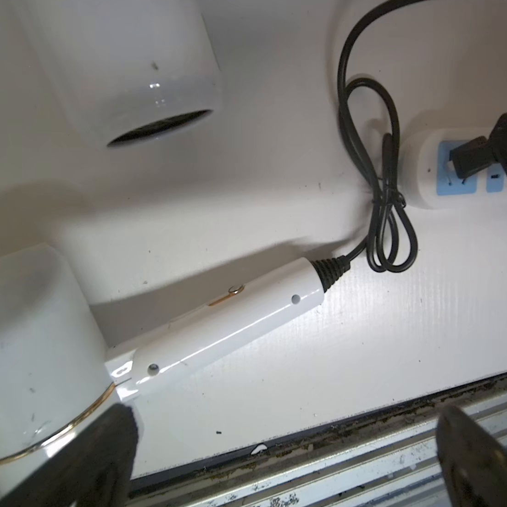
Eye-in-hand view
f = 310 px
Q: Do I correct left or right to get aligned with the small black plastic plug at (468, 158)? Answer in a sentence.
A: To bring the tool in line with the small black plastic plug at (468, 158), nudge it right.
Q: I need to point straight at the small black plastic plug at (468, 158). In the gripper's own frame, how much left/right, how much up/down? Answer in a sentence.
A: To center the small black plastic plug at (468, 158) on the tool axis, the gripper moves 12.1cm to the right and 4.6cm up.
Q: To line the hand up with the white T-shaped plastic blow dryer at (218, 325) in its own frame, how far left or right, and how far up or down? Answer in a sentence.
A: Aligning the claw with the white T-shaped plastic blow dryer at (218, 325) in the gripper's frame takes 3.8cm to the left and 3.2cm down.
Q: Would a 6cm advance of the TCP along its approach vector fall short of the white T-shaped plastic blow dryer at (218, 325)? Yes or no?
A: Yes
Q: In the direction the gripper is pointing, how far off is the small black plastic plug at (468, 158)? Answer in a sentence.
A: Projected onto the approach axis, the distance from the fingertips to the small black plastic plug at (468, 158) comes to 14.1cm.
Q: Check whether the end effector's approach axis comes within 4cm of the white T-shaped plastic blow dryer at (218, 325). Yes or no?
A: No
